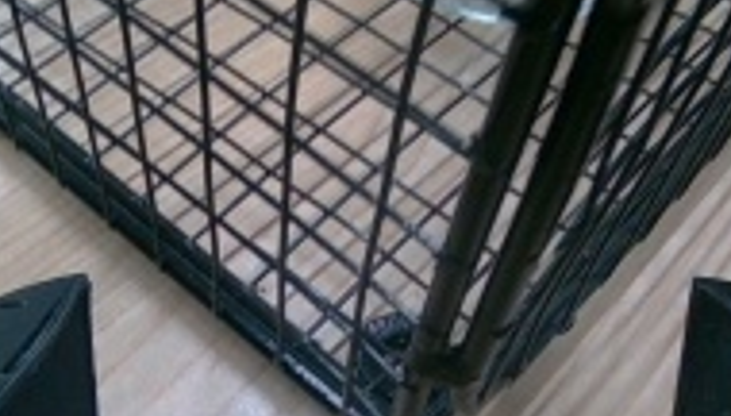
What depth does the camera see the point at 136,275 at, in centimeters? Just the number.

14.0

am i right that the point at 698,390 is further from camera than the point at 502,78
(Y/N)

Y

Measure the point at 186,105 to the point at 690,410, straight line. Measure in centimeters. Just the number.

10.9

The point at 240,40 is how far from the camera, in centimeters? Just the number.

17.6

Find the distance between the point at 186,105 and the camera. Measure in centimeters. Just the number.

16.4

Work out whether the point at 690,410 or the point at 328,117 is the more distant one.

point at 328,117

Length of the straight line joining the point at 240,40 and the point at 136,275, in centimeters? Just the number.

6.0

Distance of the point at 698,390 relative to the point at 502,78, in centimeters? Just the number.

4.7

